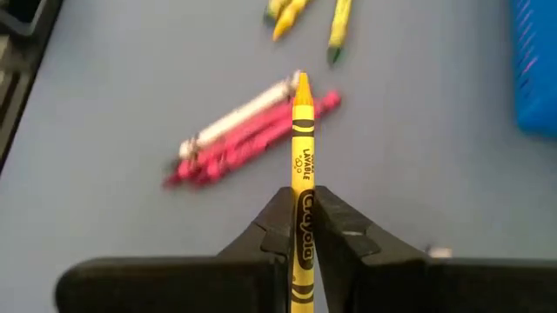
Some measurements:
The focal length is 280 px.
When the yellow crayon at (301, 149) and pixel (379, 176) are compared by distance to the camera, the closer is the yellow crayon at (301, 149).
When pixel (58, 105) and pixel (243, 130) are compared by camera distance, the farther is pixel (58, 105).
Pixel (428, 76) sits 15.5 cm from the camera.
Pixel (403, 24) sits 16.6 cm from the camera.
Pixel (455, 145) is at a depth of 14.2 cm.
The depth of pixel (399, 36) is 16.4 cm.
